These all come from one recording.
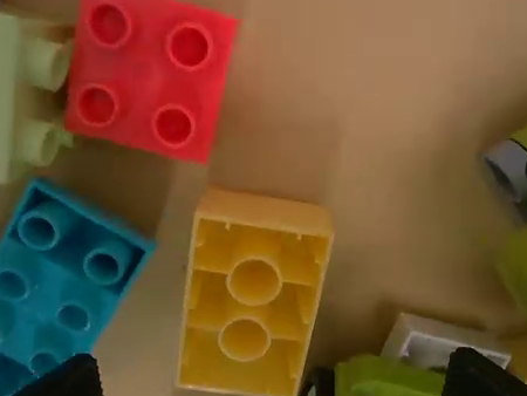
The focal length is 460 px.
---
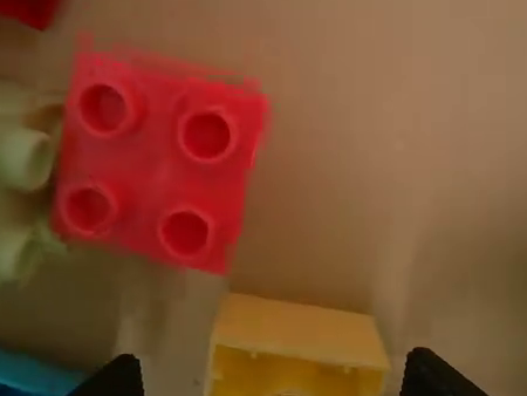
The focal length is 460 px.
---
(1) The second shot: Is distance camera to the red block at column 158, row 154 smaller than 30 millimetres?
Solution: Nope
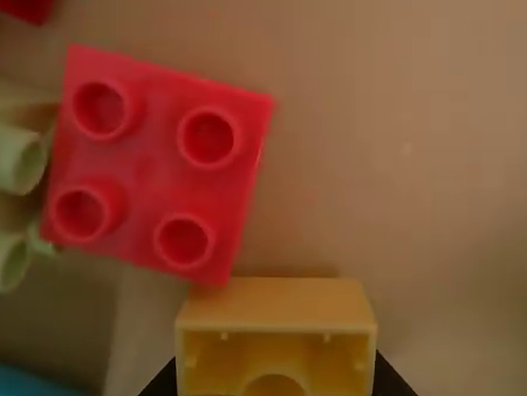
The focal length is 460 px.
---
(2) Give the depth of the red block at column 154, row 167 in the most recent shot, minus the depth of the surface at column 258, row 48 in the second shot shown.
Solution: -20 millimetres
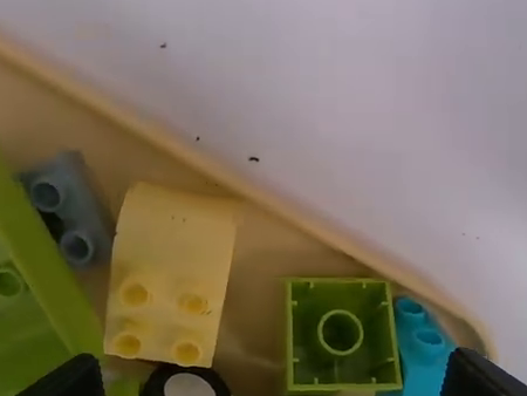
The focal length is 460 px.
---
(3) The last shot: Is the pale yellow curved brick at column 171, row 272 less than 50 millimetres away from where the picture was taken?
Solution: Nope
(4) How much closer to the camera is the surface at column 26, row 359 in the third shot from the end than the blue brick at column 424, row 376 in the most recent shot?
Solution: 24 millimetres
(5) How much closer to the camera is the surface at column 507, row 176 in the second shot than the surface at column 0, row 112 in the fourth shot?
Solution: 34 millimetres
